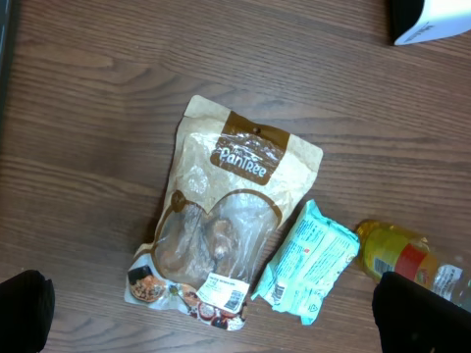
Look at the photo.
**Question:** The brown snack pouch @ (245,166): how far in front of the fingers, along the direction the hand points, in m? Number only.
**Answer:** 0.236

**Question:** Lateral offset direction of the brown snack pouch @ (245,166) relative to the TCP: left or right?
**Answer:** right

